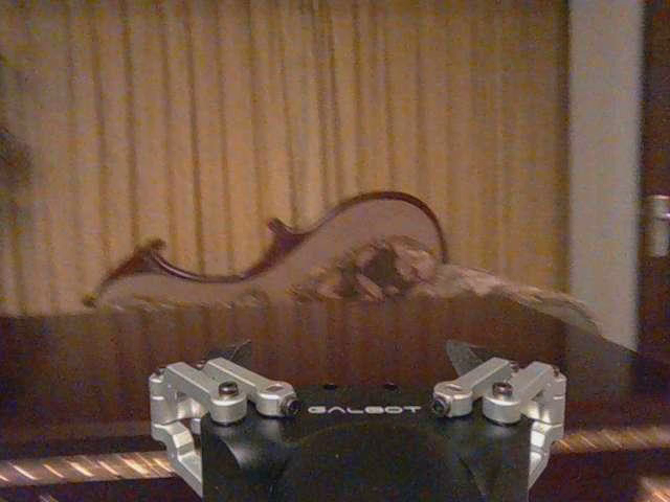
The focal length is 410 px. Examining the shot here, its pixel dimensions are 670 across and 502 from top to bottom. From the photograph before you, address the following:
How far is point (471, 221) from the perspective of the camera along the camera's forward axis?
98.94 inches

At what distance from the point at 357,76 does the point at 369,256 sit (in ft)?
4.20

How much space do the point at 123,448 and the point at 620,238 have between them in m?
2.06

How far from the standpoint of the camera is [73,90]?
229.9 centimetres

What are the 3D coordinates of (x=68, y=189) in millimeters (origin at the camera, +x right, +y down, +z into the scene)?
(-1512, -374, 2346)

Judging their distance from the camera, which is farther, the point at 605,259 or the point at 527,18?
the point at 527,18

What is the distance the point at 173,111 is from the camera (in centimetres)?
234.0

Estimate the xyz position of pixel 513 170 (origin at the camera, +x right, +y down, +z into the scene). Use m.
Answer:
(1.118, -0.510, 2.490)

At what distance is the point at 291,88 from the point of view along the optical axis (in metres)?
2.37

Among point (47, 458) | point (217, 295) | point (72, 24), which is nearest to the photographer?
point (47, 458)

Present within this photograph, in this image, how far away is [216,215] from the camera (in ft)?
7.92

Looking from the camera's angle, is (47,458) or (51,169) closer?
(47,458)

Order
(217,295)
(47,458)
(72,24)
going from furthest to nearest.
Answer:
(72,24)
(217,295)
(47,458)

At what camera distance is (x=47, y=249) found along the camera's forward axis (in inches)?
93.02

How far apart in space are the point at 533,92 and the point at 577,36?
470 mm

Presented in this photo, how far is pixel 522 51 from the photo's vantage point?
96.30 inches

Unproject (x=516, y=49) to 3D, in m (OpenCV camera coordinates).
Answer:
(1.121, -1.235, 2.443)

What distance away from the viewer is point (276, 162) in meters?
2.39

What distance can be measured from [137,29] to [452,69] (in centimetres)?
183.4

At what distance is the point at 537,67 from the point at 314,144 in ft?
4.70

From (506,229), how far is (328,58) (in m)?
1.48

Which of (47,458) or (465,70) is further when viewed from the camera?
(465,70)

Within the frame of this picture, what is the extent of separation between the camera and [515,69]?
2449mm
